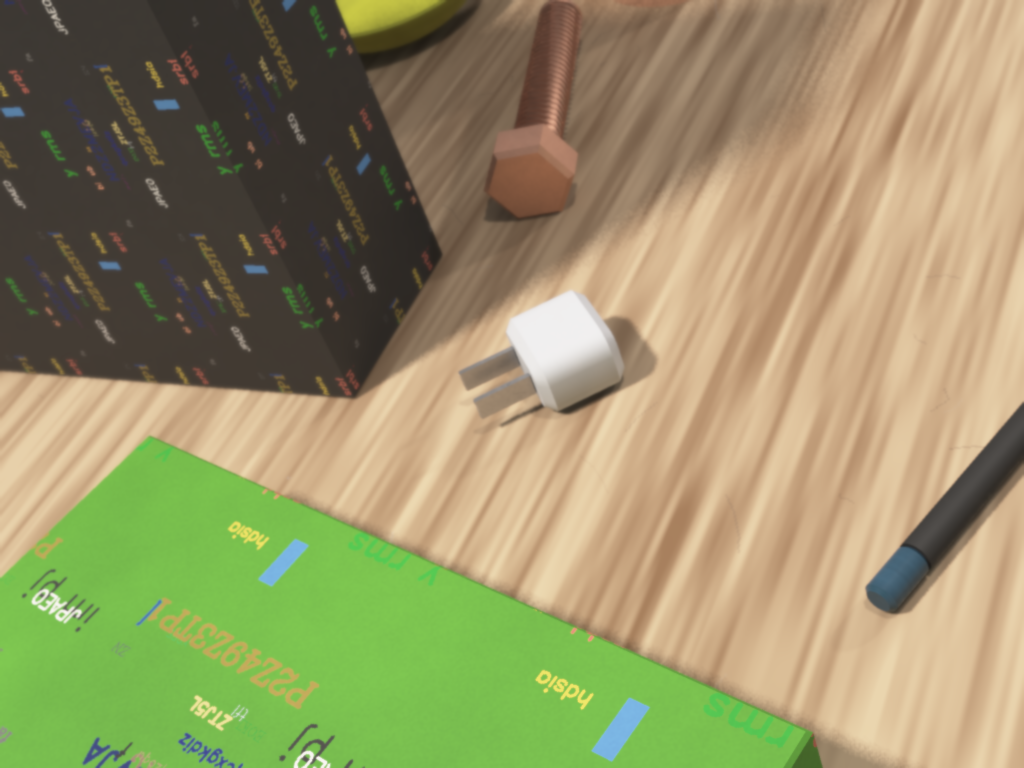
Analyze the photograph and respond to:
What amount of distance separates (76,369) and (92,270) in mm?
54

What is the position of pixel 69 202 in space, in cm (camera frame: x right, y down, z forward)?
(-11.8, -4.8, 36.1)

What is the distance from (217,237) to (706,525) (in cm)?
14.4

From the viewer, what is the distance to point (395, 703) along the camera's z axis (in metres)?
0.246

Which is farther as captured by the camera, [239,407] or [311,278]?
[239,407]

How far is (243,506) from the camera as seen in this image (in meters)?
0.298

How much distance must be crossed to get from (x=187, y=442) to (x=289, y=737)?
155 mm

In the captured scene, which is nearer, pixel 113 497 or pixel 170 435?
pixel 113 497

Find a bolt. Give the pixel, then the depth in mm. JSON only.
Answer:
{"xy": [536, 137], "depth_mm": 400}

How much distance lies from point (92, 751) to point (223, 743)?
1.11 inches

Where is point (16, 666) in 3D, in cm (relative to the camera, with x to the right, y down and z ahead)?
(-10.3, 5.9, 28.3)

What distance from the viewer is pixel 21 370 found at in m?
0.436

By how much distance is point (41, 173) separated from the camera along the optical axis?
14.02 inches

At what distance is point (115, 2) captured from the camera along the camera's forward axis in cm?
30.1

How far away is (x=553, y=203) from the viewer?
0.409m

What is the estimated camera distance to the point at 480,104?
47.5 centimetres

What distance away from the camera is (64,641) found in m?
0.284

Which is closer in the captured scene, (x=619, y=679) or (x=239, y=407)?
(x=619, y=679)
